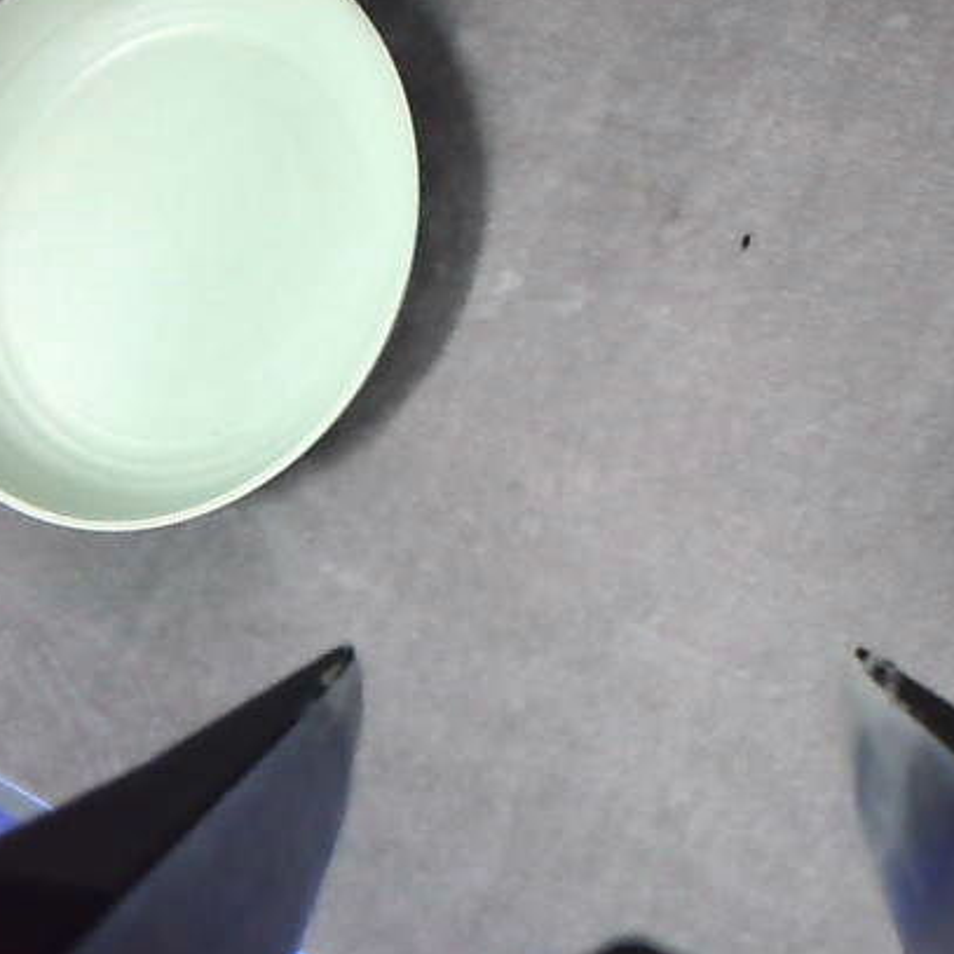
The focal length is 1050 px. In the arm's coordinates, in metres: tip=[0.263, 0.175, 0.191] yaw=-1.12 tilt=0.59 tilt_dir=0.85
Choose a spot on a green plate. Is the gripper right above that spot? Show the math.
Green plate: at (148, 237)
Spot straight below the gripper: (765, 660)
Gap right in the image ≈ -0.210 m
Gap up in the image ≈ 0.140 m
Image right, in the arm's axes = (cos(yaw), sin(yaw)) = (cos(-1.12), sin(-1.12)) = (0.436, -0.900)
Image up, in the arm's axes = (-sin(yaw), cos(yaw)) = (0.900, 0.436)
Move = gap right × image right + gap up × image up = -0.210 × (0.436, -0.900) + 0.140 × (0.900, 0.436) = (0.034, 0.250) m
Goal = tip + move = (0.263, 0.175) + (0.034, 0.250) = (0.297, 0.425) m
Length of the move = √(0.034² + 0.250²) = 0.252 m
Lined up (within 0.02 m)? 0.252 ≥ 0.02, so no
